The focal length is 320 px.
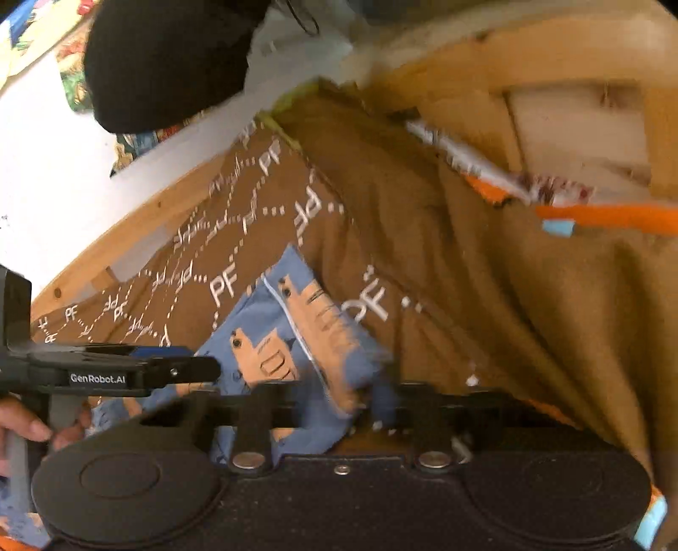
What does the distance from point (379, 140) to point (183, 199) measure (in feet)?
1.16

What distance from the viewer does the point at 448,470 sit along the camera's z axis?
5.1 cm

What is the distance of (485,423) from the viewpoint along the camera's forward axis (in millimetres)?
68

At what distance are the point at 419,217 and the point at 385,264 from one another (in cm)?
4.7

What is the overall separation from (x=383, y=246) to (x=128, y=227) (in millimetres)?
461

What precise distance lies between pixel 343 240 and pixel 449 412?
0.15 metres

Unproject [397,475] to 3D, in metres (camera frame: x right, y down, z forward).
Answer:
(0.010, 0.034, 0.050)

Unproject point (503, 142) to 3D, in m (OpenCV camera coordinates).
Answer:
(0.142, -0.131, 0.234)

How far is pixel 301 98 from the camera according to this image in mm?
343

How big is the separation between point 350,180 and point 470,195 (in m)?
0.11

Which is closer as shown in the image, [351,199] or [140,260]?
[351,199]

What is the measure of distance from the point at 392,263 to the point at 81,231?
23.79 inches

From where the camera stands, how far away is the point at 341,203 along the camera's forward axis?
8.76 inches

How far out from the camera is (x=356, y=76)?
412 mm

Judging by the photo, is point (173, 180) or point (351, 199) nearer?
point (351, 199)

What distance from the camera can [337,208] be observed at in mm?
219

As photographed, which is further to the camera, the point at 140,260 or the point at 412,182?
the point at 140,260

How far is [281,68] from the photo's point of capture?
0.48 m

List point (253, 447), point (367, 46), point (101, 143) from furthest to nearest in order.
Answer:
point (101, 143), point (367, 46), point (253, 447)

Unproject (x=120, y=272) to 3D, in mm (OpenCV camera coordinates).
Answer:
(-391, -31, 452)

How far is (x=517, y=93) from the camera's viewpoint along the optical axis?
0.20 m

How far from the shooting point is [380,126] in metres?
0.27

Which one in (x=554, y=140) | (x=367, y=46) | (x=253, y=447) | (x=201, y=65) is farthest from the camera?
(x=367, y=46)
